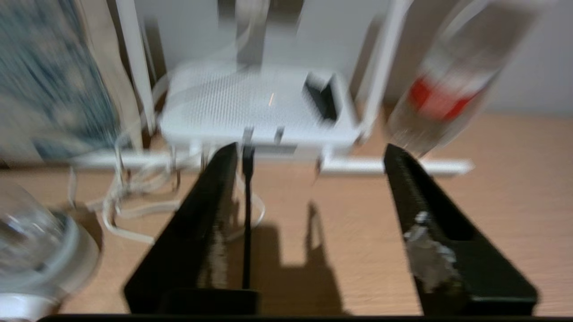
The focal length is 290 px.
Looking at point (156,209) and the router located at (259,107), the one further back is the router located at (259,107).
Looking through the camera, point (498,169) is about 352mm away.
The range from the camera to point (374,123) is 383mm.
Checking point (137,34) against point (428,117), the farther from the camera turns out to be point (428,117).
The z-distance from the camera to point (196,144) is 296mm.
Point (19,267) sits 185mm from the camera.
